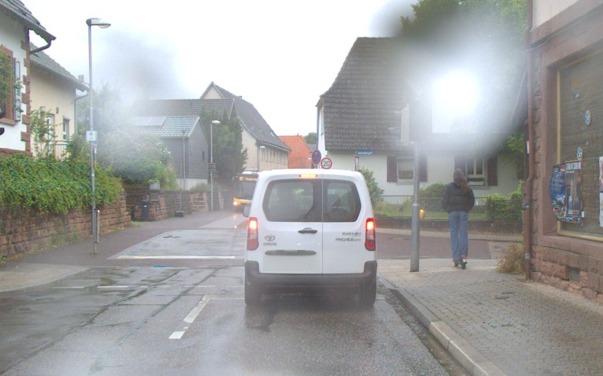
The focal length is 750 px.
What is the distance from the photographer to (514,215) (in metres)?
27.5

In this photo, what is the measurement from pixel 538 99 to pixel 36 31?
57.2 ft

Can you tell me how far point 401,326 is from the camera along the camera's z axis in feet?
28.6

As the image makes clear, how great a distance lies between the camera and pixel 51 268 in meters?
15.7

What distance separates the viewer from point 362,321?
9.21 metres

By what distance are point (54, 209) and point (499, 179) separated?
24.9 m

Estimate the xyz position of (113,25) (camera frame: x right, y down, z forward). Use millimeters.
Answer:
(-5777, -4772, 23661)

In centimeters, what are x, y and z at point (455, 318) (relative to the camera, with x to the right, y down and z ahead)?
(174, 141, 842)

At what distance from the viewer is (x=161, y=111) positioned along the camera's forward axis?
7060cm

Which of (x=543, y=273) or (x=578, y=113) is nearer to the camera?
(x=578, y=113)

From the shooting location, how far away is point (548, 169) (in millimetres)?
11160

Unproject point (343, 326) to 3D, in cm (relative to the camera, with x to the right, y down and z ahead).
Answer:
(50, 156, 887)

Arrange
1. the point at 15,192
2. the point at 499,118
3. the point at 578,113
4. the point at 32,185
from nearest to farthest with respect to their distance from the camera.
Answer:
the point at 578,113 → the point at 15,192 → the point at 32,185 → the point at 499,118

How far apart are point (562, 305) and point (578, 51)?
11.0 ft

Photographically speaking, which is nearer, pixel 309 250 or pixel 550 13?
pixel 309 250

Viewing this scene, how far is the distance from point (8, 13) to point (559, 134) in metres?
16.1

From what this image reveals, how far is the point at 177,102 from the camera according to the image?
234ft

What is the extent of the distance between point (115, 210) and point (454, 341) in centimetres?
2123

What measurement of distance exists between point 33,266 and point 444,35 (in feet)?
71.4

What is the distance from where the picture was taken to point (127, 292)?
11834 millimetres

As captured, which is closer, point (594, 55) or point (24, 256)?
point (594, 55)

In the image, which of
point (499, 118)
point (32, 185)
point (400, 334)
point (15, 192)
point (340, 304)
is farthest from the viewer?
point (499, 118)

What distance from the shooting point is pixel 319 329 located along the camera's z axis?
843 cm
